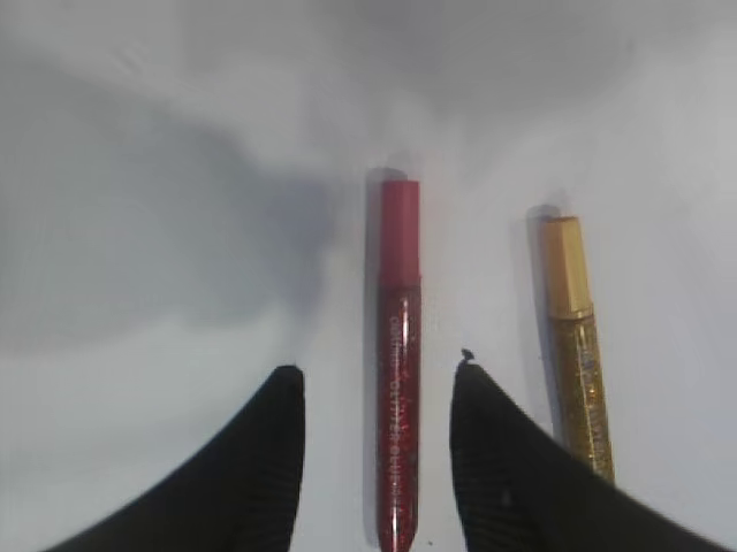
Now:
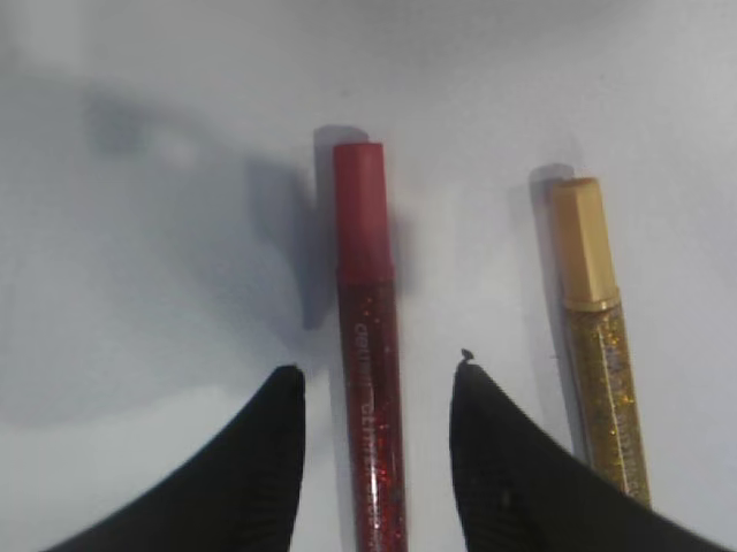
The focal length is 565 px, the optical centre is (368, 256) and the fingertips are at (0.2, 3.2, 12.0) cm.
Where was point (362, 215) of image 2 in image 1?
[401, 234]
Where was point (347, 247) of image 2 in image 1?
[388, 259]
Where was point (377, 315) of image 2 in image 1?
[407, 311]
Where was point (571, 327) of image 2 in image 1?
[554, 331]
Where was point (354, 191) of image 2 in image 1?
[396, 216]
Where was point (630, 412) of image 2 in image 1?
[599, 402]
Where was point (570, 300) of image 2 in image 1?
[554, 310]
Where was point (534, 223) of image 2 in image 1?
[529, 249]
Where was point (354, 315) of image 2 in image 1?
[389, 310]
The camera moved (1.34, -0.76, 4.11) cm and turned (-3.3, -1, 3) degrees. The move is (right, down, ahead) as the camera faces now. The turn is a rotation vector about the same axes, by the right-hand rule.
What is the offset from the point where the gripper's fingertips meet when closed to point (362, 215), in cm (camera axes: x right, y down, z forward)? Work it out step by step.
Same point in image 1: (401, 234)
Lens distortion: small
Without the rotation = (401, 234) rotated by (3.3, 1, -3) degrees = (409, 199)
Shift in x = 409 - 362 = 47 px
Pixels from centre = 409 - 368 = 41 px
Depth = (focal length × move right - pixels from centre × move ahead) / shift = (565 × 1.34 - 41 × 4.11) / 47 = (757.1 - 168.51) / 47 = 588.59 / 47 = 12.5 cm
Right of the camera = (x - centre x) × depth / focal length = (362 - 368) × 12.5 / 565 = -0.1 cm
Down from the camera = (y - centre y) × depth / focal length = (215 - 256) × 12.5 / 565 = -0.9 cm
Offset = (right, down, depth) - fingertips = (-0.1, -0.9, 12.5) - (0.2, 3.2, 12.0) = (-0.3, -4.1, 0.5) cm
Between the fingers? no
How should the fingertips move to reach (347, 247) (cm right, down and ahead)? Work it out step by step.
Same point in image 1: (388, 259)
Lens distortion: small
Without the rotation = (388, 259) rotated by (3.3, 1, -3) degrees = (397, 225)
Shift in x = 397 - 347 = 50 px
Pixels from centre = 397 - 368 = 29 px
Depth = (focal length × move right - pixels from centre × move ahead) / shift = (565 × 1.34 - 29 × 4.11) / 50 = (757.1 - 119.19) / 50 = 637.91 / 50 = 12.8 cm
Right of the camera = (x - centre x) × depth / focal length = (347 - 368) × 12.8 / 565 = -0.5 cm
Down from the camera = (y - centre y) × depth / focal length = (247 - 256) × 12.8 / 565 = -0.2 cm
Offset = (right, down, depth) - fingertips = (-0.5, -0.2, 12.8) - (0.2, 3.2, 12.0) = (-0.7, -3.4, 0.8) cm
Between the fingers? no
